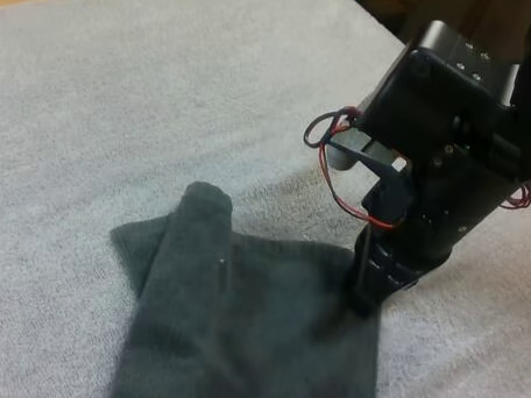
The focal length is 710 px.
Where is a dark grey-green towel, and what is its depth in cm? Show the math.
Pixel: (243, 389)
Opposite edges: (128, 335), (375, 350)
Span in pixels = sqrt((375 - 128)^2 + (350 - 335)^2) = 247 px
Actual span: about 16.9 cm
Depth = focal length * actual span / span in pixels = 710 * 16.9 / 247 = 48.6 cm
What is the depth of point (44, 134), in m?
0.54
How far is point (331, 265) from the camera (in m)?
0.53
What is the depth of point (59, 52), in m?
0.60
